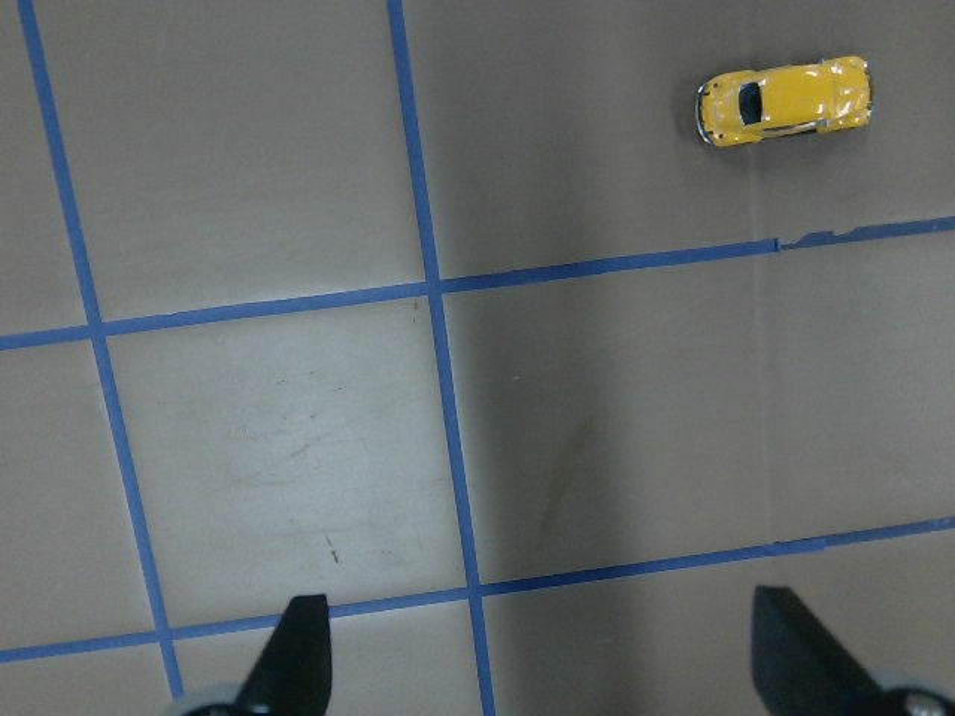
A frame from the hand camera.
Input: Looking at the picture, what's the actual width of the yellow beetle car?
Output: 44 millimetres
Input: What would a ruler say the yellow beetle car is, lengthwise?
Output: 114 millimetres
Input: Give the depth of the yellow beetle car relative to the camera.
Output: 459 millimetres
